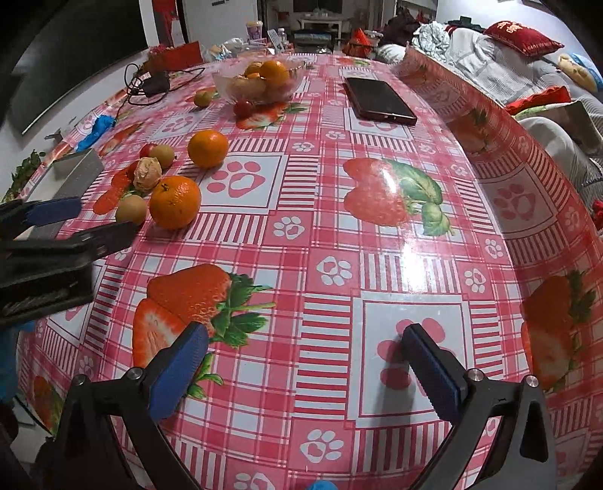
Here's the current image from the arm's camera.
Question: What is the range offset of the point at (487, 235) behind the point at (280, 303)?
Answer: 21 millimeters

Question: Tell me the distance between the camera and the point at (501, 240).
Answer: 136 millimeters

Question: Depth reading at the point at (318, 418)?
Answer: 89 millimeters

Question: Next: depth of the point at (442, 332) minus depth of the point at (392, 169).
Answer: -67 millimeters

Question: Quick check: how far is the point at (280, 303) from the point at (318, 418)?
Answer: 62 millimeters

